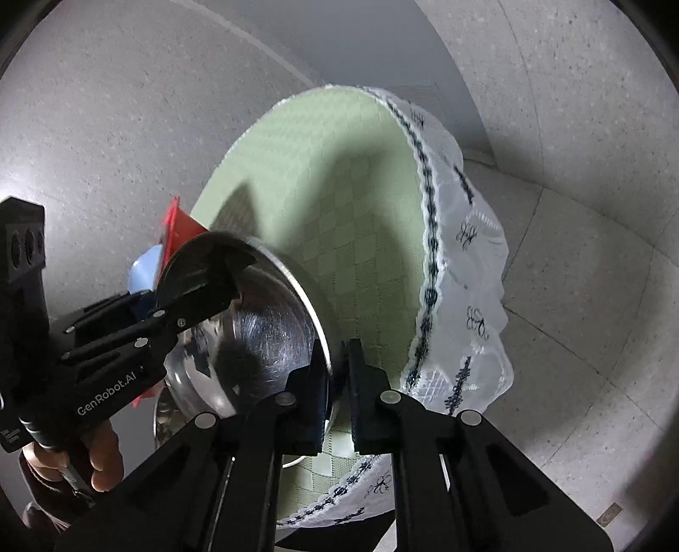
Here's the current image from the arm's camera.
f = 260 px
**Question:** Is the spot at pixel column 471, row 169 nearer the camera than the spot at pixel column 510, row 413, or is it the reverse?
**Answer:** the spot at pixel column 510, row 413

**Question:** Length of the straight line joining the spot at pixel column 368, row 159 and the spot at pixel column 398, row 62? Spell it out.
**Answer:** thirty-seven inches

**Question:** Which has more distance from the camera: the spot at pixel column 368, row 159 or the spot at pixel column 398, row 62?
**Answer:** the spot at pixel column 398, row 62

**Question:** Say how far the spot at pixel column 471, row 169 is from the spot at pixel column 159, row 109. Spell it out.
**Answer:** fifty-eight inches

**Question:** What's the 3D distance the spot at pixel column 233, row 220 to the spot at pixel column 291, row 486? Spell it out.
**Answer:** eleven inches

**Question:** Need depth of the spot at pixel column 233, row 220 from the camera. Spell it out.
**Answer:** twelve inches

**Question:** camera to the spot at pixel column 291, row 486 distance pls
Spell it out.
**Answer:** five inches

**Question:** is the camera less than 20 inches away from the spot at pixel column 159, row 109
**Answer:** no

